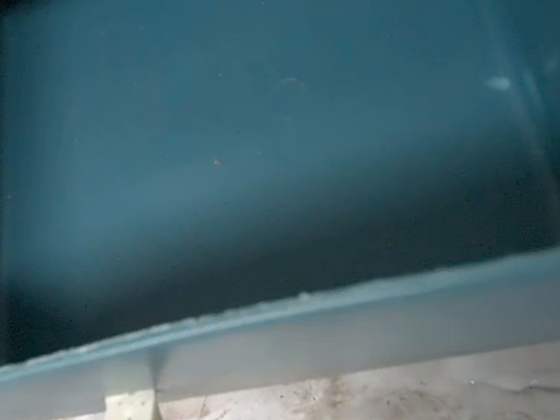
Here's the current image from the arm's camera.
**Question:** What's the camera depth reading for the surface at (336, 58)? Roughly is fine.
**Answer:** 0.14 m

**Question:** Depth to the surface at (491, 77), please. Roughly is fine.
**Answer:** 0.13 m

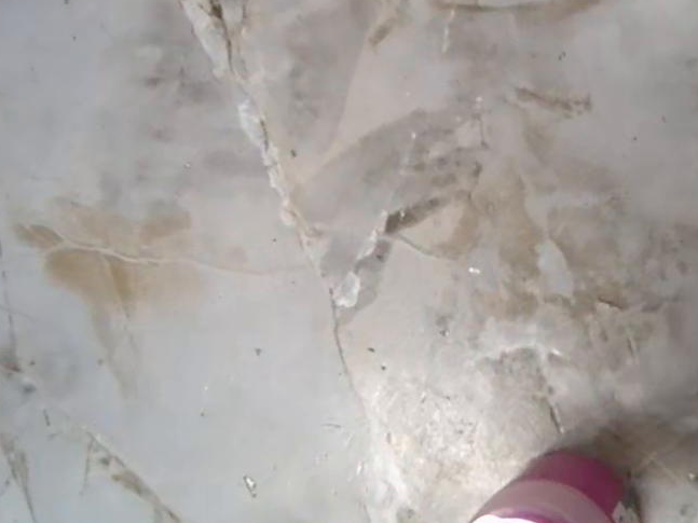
**Question:** What's the camera depth reading for the surface at (265, 301)? Roughly is fine.
**Answer:** 0.20 m

**Question:** Depth to the surface at (13, 162), please. Roughly is fine.
**Answer:** 0.25 m

